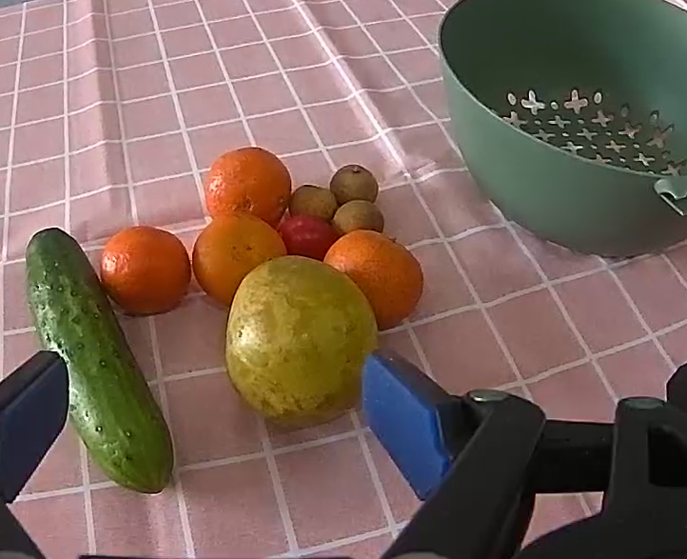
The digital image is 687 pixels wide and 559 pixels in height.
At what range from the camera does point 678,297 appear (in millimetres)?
344

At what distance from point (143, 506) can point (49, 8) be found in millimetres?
474

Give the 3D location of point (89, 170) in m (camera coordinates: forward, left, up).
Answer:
(0.403, 0.151, 0.064)

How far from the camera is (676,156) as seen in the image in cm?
41.2

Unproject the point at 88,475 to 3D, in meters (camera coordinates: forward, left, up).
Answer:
(0.275, 0.102, -0.084)

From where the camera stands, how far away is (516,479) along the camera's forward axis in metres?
0.09

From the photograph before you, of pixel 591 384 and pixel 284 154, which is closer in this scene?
pixel 591 384

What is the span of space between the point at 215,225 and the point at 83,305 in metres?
0.07

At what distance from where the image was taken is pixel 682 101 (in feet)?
1.34

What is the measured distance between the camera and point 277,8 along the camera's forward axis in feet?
1.79

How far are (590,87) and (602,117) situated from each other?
2.2cm

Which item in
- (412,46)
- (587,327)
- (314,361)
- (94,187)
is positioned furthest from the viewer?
(412,46)

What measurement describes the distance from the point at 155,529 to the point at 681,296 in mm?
277

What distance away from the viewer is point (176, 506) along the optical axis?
269 millimetres

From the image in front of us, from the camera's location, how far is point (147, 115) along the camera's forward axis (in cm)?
44.5

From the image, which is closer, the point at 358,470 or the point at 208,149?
the point at 358,470

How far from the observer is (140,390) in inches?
10.77

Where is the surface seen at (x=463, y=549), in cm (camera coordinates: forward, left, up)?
(7.1, -1.4, -2.9)

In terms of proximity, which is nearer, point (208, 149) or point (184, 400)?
point (184, 400)

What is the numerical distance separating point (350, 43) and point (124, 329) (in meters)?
0.29

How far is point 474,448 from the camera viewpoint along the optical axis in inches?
3.71

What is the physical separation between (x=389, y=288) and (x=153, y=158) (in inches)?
7.27

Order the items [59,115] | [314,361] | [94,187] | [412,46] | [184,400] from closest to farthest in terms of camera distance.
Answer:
[314,361] < [184,400] < [94,187] < [59,115] < [412,46]
